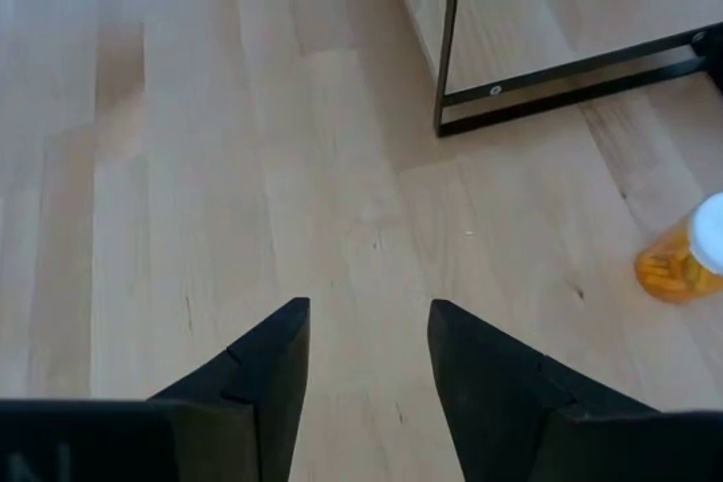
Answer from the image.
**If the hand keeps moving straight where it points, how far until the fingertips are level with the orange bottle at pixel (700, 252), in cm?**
9.5

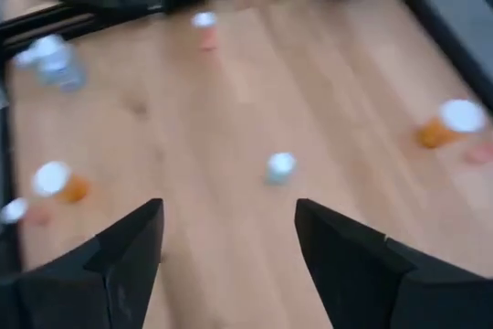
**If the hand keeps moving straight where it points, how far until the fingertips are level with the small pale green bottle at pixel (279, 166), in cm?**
25.4

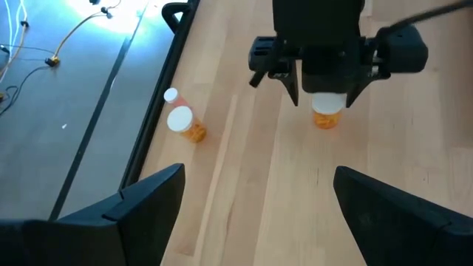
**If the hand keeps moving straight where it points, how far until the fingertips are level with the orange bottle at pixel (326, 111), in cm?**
22.4

